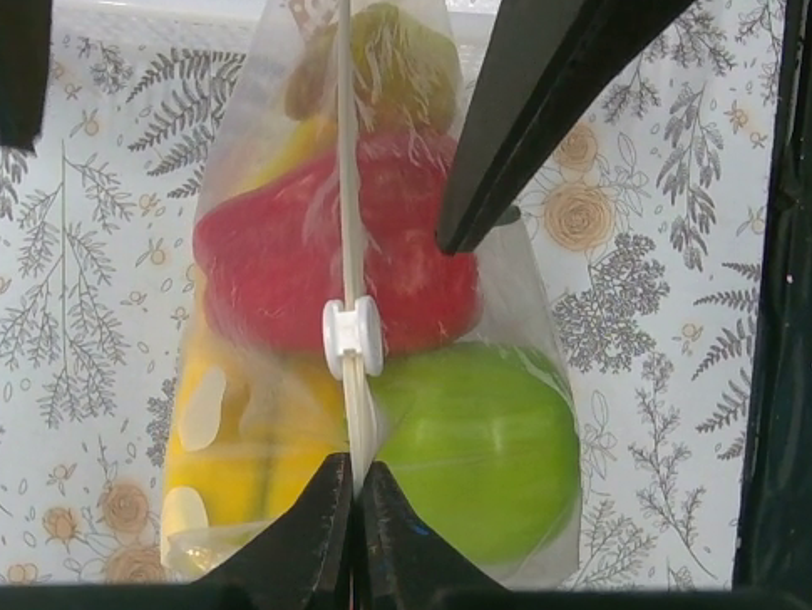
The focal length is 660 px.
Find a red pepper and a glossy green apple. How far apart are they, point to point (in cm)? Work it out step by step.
Red pepper: pixel (267, 245), depth ≈ 19.1 cm
Glossy green apple: pixel (483, 449), depth ≈ 18.9 cm
Difference in the image plane ≈ 8.6 cm
Depth difference = 19.1 − 18.9 = 0.2 cm
Distance = √(difference in the image plane² + depth difference²) = √(8.6² + 0.2²) = 8.6 cm
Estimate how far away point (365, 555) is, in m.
0.094
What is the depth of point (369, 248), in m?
0.181
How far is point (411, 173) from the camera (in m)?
0.185
